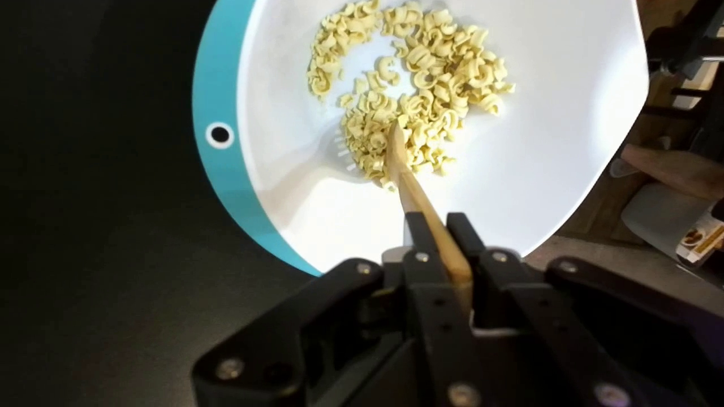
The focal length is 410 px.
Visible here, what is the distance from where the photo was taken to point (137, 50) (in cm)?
33.6

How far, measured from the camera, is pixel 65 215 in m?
0.363

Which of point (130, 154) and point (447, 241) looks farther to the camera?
point (130, 154)

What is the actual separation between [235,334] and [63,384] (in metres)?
0.451

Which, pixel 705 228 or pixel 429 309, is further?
pixel 705 228

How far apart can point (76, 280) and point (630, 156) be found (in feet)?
5.359

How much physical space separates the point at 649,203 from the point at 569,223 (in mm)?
304

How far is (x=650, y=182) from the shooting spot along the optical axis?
5.606 feet

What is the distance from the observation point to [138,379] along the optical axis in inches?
17.50

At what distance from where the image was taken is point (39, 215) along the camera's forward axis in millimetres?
356

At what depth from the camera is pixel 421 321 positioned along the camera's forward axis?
9.2 centimetres

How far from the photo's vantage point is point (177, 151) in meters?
0.374

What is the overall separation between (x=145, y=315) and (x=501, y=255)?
0.406 m

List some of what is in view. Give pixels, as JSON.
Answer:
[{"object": "pasta", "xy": [452, 74]}]

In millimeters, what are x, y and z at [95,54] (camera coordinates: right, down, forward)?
(-212, -119, 328)

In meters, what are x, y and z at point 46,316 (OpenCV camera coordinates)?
(-0.297, 0.105, 0.388)

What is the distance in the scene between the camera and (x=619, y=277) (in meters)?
0.117

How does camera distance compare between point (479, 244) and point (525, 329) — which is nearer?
point (525, 329)
